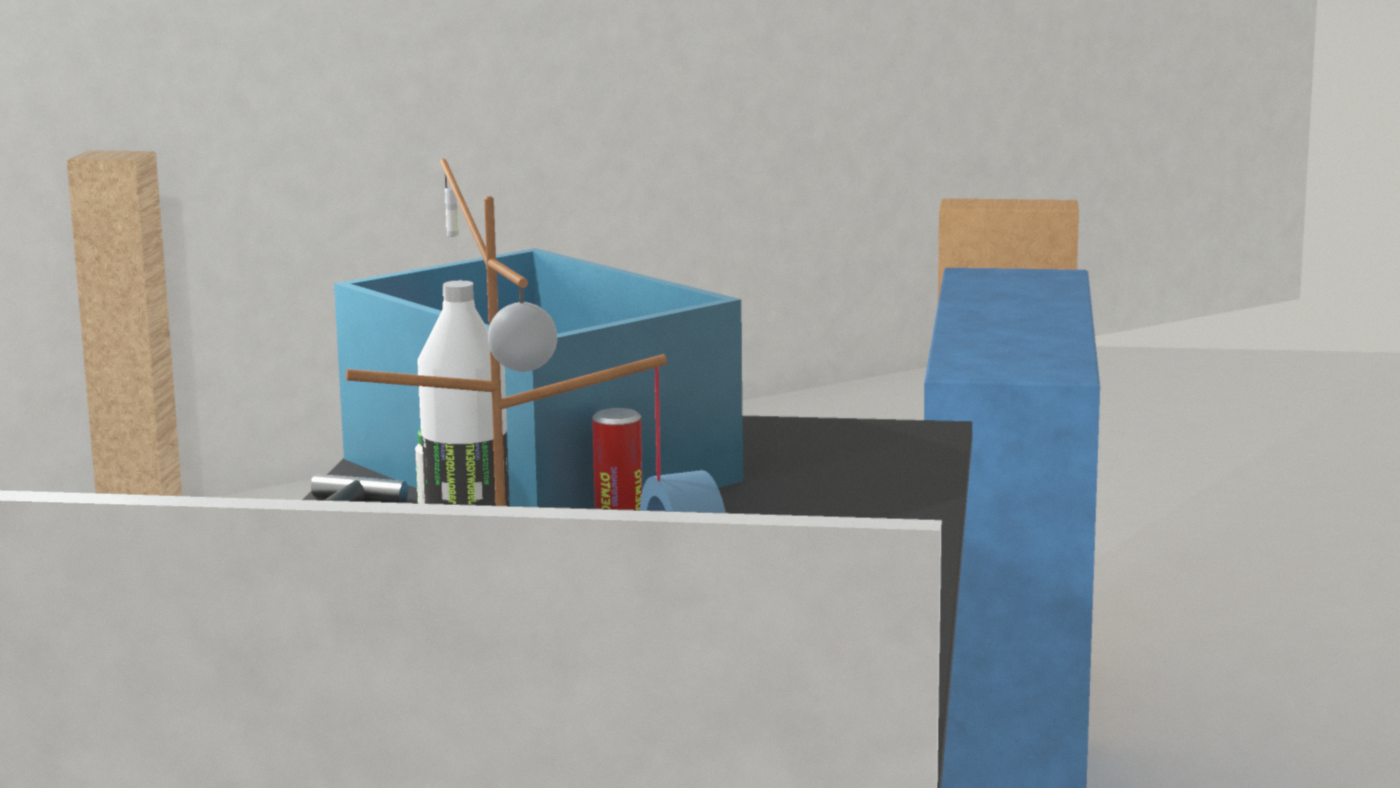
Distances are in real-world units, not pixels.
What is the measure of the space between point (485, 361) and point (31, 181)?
10.743 ft

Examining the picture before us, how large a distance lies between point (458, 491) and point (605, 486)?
0.708ft

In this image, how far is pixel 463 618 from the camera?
59.85 inches

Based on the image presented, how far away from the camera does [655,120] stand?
614.3 centimetres

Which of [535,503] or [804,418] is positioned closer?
[535,503]

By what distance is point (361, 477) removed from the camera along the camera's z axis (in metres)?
2.662

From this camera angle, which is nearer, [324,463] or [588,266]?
[588,266]

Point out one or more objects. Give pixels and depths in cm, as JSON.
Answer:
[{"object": "battery", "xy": [451, 213], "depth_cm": 212.7}]

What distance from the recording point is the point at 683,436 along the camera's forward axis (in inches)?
104.00

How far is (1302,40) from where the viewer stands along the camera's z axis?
7.355m

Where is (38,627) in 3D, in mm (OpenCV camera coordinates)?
(-449, 159, 1566)

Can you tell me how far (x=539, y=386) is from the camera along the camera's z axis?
2.491m

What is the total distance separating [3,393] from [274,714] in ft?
13.255

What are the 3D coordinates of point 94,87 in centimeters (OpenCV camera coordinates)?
(-139.8, -70.8, 532.1)

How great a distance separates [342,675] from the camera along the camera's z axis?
1543mm

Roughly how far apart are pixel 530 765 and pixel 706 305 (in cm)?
115.0

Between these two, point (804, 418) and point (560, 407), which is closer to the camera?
point (560, 407)

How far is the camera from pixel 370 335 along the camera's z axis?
2724mm
